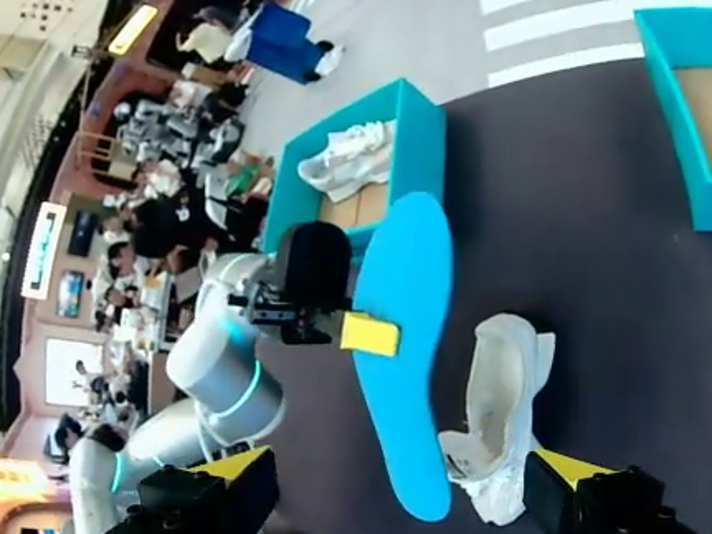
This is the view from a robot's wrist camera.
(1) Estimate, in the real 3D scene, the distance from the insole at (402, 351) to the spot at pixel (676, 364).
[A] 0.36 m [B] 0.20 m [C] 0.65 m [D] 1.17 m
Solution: [A] 0.36 m
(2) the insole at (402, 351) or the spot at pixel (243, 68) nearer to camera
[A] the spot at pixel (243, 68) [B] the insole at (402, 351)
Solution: [B] the insole at (402, 351)
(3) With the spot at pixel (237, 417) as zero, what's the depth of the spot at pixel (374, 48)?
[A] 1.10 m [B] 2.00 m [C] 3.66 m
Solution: [B] 2.00 m
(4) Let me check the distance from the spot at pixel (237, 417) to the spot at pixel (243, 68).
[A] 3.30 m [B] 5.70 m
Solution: [B] 5.70 m
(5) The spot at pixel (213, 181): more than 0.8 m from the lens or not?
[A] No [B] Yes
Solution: [B] Yes
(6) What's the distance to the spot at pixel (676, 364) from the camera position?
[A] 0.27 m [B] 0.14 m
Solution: [A] 0.27 m
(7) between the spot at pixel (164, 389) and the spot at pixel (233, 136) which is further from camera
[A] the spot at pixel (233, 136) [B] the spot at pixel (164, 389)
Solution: [A] the spot at pixel (233, 136)
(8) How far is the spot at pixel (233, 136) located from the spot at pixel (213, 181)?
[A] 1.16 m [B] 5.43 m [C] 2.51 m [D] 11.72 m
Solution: [C] 2.51 m
